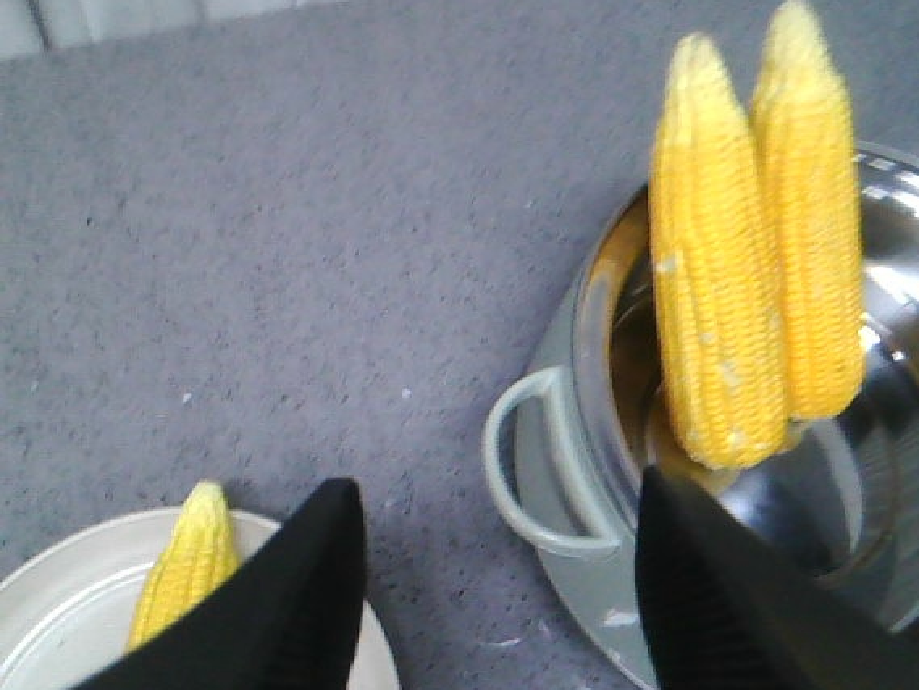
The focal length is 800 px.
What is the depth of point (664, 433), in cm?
39.8
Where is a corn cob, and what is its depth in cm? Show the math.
Pixel: (801, 100)
Edges: (769, 212), (857, 201)
Span in the image = sqrt((857 - 769)^2 + (212 - 201)^2) = 89 px
Real span: about 3.8 cm
Distance from the camera = focal length * real span / span in the image = 800 * 3.8 / 89 = 34.2 cm
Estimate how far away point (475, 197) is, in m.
0.495
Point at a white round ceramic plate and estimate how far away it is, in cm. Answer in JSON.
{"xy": [67, 605], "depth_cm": 34.0}
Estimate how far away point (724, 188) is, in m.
0.306
